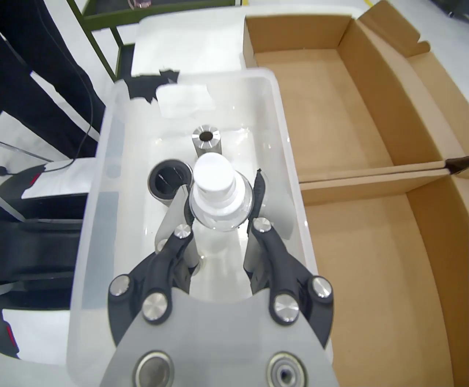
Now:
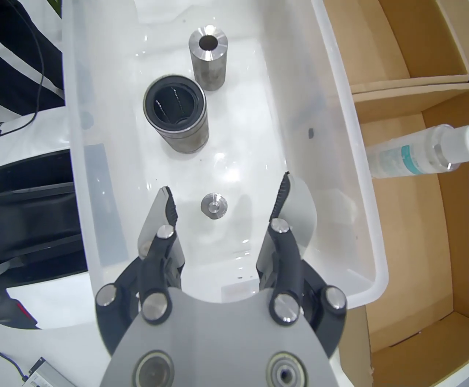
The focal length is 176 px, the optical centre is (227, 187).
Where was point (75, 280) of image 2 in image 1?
[63, 316]
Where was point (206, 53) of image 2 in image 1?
[204, 143]
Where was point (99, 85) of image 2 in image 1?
[122, 160]
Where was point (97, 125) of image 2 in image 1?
[112, 190]
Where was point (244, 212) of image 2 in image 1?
[221, 273]
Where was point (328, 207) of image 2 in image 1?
hidden
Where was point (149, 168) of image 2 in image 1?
[148, 222]
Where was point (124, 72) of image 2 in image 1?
[147, 147]
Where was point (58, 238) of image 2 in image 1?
[62, 270]
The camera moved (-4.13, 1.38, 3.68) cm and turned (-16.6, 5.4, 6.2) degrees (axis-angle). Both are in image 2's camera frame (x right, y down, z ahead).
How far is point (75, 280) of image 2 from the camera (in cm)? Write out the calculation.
In image 1: (63, 316)
Lens distortion: too large to triangulate
Depth by eye: about 41.1 cm
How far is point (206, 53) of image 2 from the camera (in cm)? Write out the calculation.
In image 1: (204, 143)
Lens distortion: too large to triangulate
Depth by eye: about 16.3 cm
